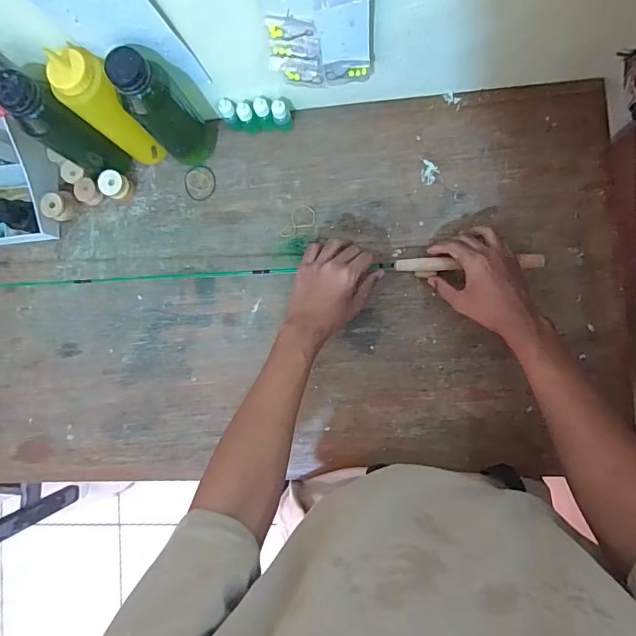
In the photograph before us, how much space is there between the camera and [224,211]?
2.098 ft

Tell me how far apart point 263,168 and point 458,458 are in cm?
46.1

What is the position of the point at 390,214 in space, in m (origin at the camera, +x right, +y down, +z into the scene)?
(0.096, -0.136, 0.609)

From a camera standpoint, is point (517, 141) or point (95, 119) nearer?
point (95, 119)

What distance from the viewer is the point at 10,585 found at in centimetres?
141.7

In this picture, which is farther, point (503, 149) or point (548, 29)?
point (503, 149)

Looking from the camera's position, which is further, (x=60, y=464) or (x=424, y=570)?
(x=60, y=464)

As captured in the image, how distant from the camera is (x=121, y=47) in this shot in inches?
18.53

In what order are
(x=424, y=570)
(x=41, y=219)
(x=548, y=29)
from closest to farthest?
(x=424, y=570)
(x=548, y=29)
(x=41, y=219)

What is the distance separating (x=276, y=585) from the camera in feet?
0.956

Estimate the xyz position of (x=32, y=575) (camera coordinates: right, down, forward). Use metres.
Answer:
(-0.907, 0.819, 1.467)

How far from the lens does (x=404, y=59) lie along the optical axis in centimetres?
54.1

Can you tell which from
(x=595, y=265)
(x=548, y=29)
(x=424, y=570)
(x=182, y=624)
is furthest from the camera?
(x=595, y=265)

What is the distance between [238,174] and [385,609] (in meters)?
0.547

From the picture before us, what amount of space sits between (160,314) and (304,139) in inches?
12.33

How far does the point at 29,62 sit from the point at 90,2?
0.145 metres

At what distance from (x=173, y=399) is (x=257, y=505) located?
28.5 centimetres

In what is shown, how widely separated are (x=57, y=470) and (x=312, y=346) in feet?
1.387

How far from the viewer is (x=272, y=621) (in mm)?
257

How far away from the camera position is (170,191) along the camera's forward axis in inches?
25.54

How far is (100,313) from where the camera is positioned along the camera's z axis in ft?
2.145

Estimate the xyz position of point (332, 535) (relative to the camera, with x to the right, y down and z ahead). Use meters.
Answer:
(0.010, 0.156, 0.332)

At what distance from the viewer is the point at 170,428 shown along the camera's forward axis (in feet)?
2.074
